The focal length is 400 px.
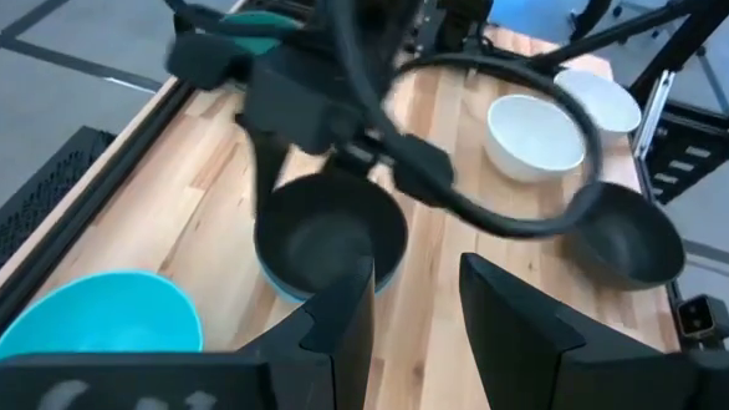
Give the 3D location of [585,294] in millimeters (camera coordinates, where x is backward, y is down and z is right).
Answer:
(-512, 117, 287)

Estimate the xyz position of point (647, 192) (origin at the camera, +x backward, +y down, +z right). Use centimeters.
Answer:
(-64.7, -2.0, 46.9)

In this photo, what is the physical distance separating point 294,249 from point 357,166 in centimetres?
19.9

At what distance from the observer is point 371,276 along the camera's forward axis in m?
0.09

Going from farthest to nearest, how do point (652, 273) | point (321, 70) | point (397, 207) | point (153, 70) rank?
1. point (153, 70)
2. point (652, 273)
3. point (397, 207)
4. point (321, 70)

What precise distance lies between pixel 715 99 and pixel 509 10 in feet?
4.83

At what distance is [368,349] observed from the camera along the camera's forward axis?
92 mm

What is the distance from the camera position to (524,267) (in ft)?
1.72

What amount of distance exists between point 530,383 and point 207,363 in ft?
0.18

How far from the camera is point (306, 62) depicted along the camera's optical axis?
199mm

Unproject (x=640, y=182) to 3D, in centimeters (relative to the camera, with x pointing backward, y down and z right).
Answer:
(-65.6, -3.7, 46.3)

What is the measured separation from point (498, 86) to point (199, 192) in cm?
55.6

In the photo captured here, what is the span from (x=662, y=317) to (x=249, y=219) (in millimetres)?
547

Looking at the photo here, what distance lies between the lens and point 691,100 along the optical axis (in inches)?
97.73

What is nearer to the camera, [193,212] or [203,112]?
[193,212]

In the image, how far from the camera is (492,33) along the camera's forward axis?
2.774ft

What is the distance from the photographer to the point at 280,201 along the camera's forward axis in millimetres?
418

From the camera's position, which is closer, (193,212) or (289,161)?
(193,212)

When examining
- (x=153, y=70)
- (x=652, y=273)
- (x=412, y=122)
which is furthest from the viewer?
(x=153, y=70)

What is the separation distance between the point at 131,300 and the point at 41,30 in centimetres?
216.2

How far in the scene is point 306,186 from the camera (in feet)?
1.41

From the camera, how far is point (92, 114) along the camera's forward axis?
1.64 meters
